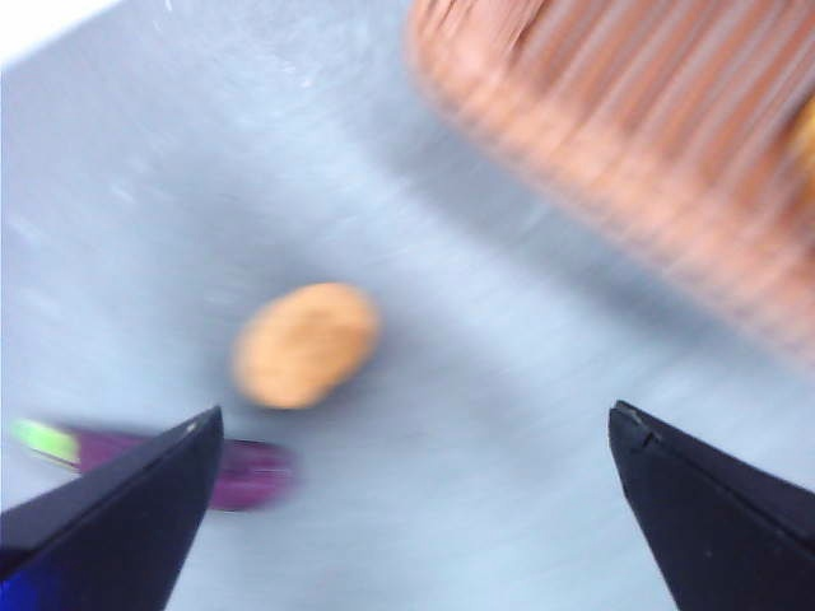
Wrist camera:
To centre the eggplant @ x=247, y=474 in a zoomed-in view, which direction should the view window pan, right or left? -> left
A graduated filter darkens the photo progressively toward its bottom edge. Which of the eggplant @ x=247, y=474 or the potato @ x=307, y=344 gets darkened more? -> the eggplant
